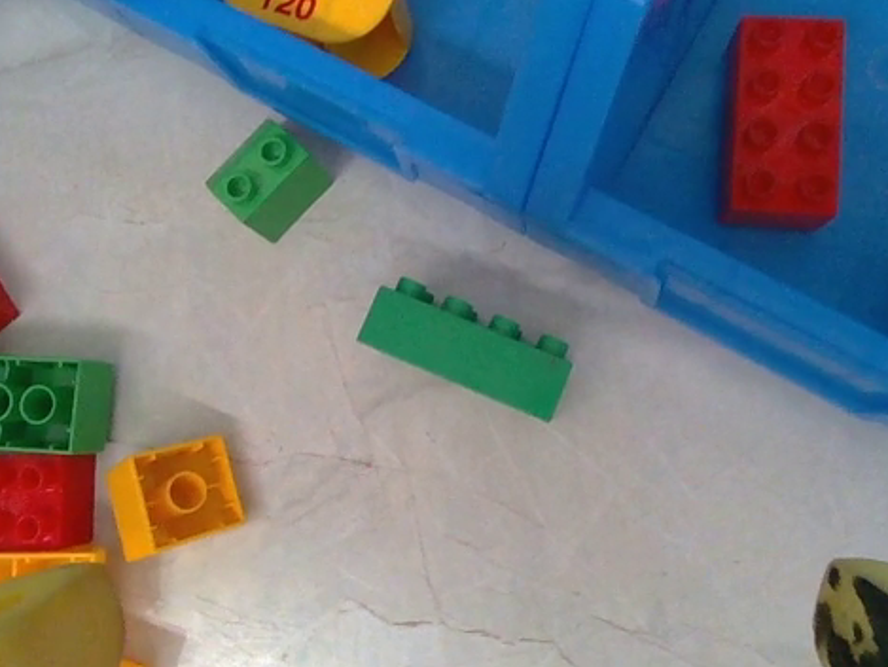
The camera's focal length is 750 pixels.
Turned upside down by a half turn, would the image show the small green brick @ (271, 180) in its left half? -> No
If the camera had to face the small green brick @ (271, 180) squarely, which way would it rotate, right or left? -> Left
